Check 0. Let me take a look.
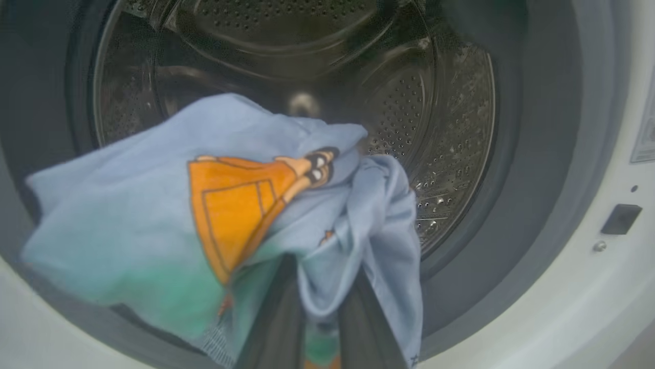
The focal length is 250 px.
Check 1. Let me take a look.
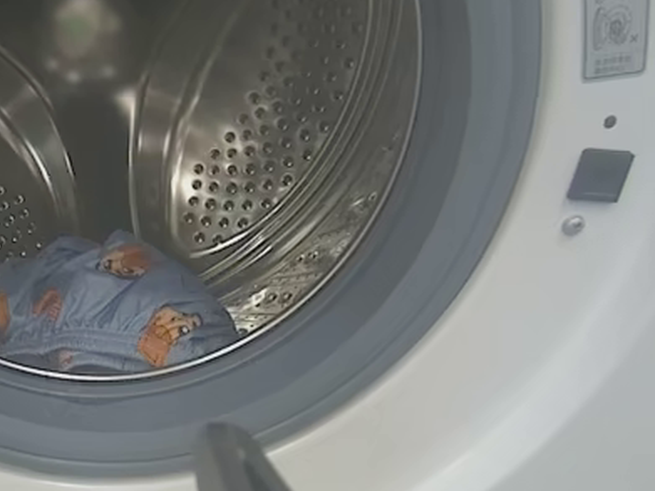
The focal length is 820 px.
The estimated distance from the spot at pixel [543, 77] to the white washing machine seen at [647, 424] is 6.8 inches.
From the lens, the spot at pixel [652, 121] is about 15.7 inches away.
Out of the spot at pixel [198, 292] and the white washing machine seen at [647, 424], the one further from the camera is the spot at pixel [198, 292].
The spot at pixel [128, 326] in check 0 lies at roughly 6.5 inches from the camera.
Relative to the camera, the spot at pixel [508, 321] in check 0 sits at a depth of 7.8 inches.
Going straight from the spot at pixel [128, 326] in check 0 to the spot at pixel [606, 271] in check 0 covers 13.5 inches.
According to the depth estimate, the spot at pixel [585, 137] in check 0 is 5.3 inches from the camera.
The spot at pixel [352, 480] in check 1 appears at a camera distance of 16.8 inches.
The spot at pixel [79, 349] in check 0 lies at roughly 6.0 inches from the camera.
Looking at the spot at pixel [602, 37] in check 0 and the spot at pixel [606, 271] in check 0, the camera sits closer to the spot at pixel [602, 37] in check 0.
